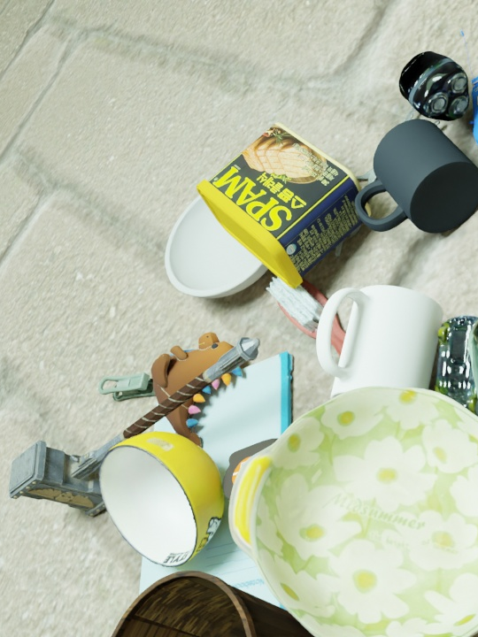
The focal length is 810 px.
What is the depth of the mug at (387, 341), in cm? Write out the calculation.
Opposite edges: (315, 339), (437, 338)
Physical size across the view ≈ 9.7 cm
Size in pixels = √((437 - 315)² + (339 - 338)²) = 122 px
Depth = focal length × physical size / size in pixels = 810 × 9.7 / 122 = 64.4 cm
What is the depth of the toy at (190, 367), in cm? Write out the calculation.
Opposite edges: (212, 332), (180, 435)
Physical size across the view ≈ 10.5 cm
Size in pixels = √((212 - 180)² + (435 - 332)²) = 108 px
Depth = focal length × physical size / size in pixels = 810 × 10.5 / 108 = 78.8 cm
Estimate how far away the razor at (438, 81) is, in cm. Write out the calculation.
Opposite edges: (398, 85), (468, 85)
Physical size across the view ≈ 6.5 cm
Size in pixels = 468 - 398 = 70 px
Depth = focal length × physical size / size in pixels = 810 × 6.5 / 70 = 75.2 cm
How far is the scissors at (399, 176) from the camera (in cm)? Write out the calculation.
Opposite edges: (422, 119), (422, 230)
Physical size across the view ≈ 11.0 cm
Size in pixels = 230 - 119 = 111 px
Depth = focal length × physical size / size in pixels = 810 × 11.0 / 111 = 80.3 cm
